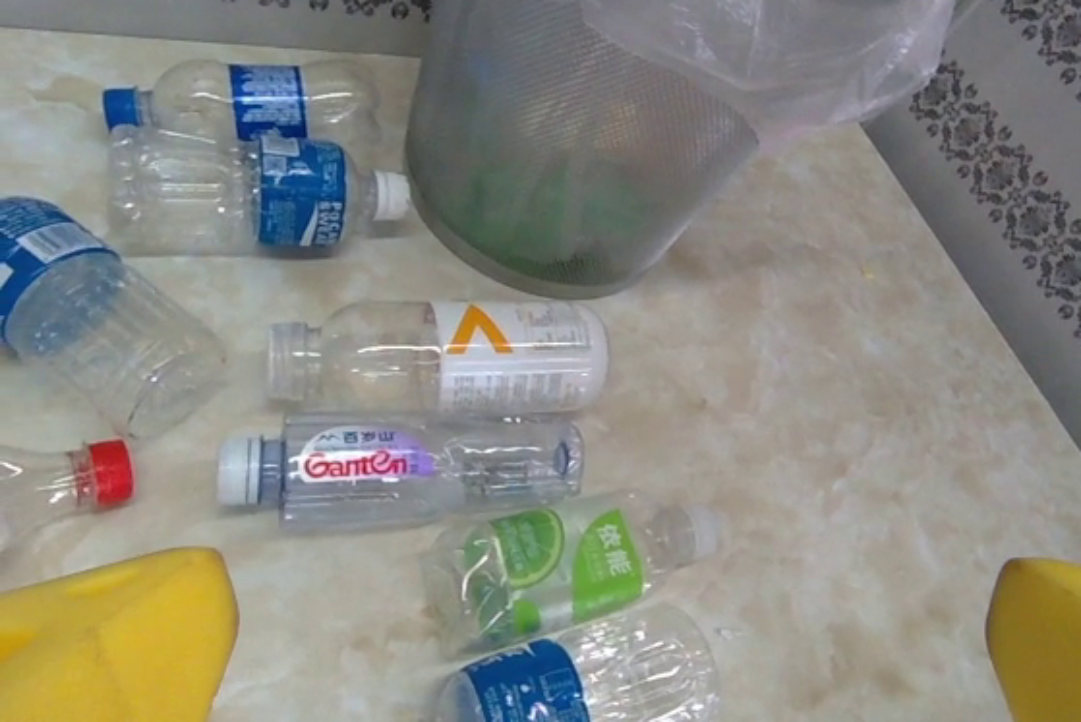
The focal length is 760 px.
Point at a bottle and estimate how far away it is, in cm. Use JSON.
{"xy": [84, 316], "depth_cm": 35.6}
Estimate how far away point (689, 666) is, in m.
0.393
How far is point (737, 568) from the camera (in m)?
0.477
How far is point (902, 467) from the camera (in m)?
0.585
